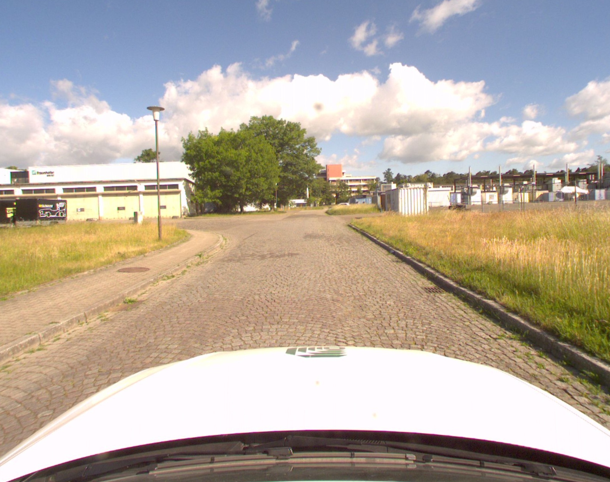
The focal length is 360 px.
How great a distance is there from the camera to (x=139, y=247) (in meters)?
12.0

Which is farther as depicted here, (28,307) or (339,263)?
(339,263)

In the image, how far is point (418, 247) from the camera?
10.4 meters

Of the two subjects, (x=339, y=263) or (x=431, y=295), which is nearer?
(x=431, y=295)

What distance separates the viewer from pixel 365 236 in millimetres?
17511

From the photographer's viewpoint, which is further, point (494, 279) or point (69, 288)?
point (69, 288)

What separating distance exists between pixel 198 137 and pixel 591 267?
50846mm

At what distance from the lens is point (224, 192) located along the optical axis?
51469 mm

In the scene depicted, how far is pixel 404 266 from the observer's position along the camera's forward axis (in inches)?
358

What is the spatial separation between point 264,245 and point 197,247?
250 cm

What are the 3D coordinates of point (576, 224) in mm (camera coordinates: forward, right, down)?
(8967, 6756, -433)

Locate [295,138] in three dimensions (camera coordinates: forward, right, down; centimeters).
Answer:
(6051, -177, -1732)

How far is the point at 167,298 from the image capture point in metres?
6.61

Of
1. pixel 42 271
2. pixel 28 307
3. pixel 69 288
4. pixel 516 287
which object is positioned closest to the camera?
pixel 516 287

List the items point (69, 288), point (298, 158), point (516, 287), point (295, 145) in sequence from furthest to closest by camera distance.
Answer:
1. point (295, 145)
2. point (298, 158)
3. point (69, 288)
4. point (516, 287)

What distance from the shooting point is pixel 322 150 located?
6593cm

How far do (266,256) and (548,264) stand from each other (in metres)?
7.18

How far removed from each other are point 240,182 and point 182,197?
912cm

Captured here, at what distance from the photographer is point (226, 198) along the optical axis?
54.0 meters

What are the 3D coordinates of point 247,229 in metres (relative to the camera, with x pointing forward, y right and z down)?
(23.77, -3.76, -0.77)

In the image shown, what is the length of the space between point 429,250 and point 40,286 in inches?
337

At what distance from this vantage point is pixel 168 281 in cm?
831

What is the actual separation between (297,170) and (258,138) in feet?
44.6
